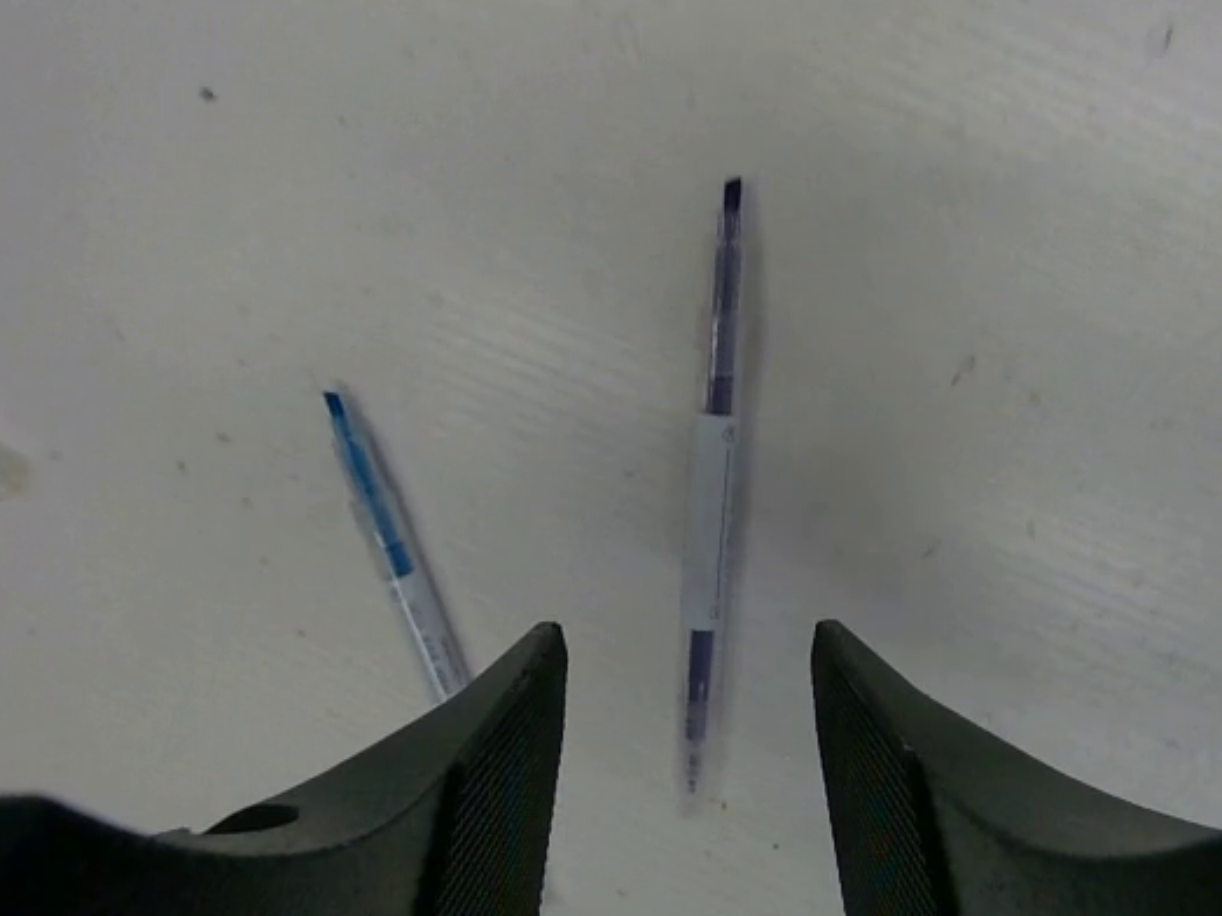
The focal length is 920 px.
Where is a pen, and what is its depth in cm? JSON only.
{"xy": [713, 449], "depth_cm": 19.4}
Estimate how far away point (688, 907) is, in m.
0.24
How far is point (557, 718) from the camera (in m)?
0.14
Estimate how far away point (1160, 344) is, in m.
0.17
